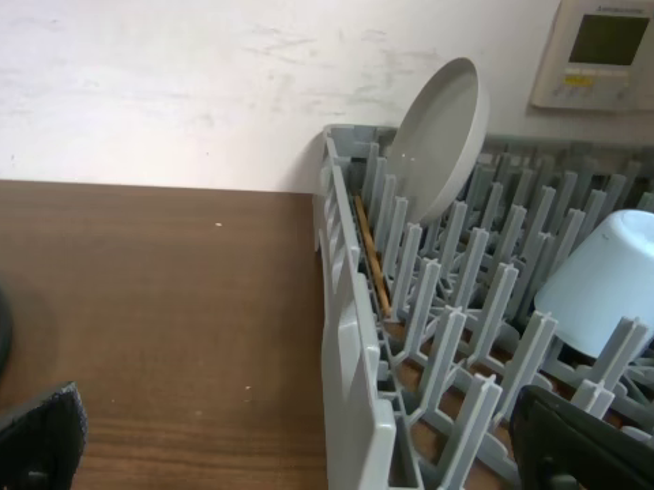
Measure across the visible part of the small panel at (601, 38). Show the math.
Real span ≈ 7.6 cm
Edge pixels: (577, 37), (639, 42)
Apparent span = √((639 − 577)² + (42 − 37)²) = 62 px
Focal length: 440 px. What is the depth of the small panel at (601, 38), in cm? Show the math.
Distance = focal length × real span / apparent span = 440 × 7.6 / 62 = 53.9 cm
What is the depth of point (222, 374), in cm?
32.4
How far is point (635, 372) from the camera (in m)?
0.331
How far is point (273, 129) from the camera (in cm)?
58.1
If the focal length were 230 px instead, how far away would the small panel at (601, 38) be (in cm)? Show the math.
Distance = focal length × real span / apparent span = 230 × 7.6 / 62 = 28.2 cm
